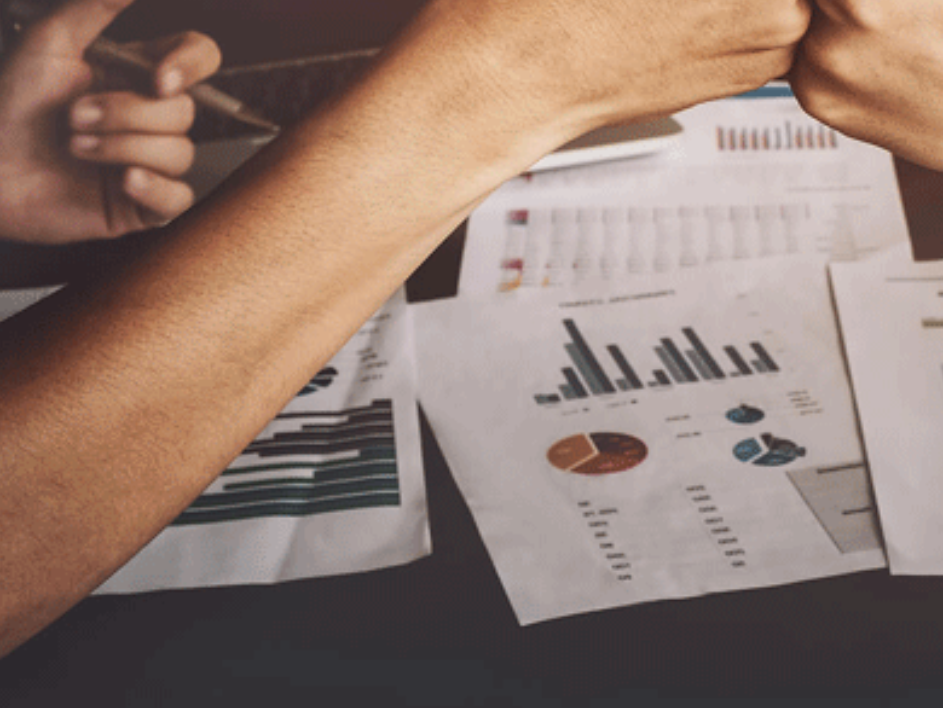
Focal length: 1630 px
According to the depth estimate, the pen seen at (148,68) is 79.2cm from the camera.
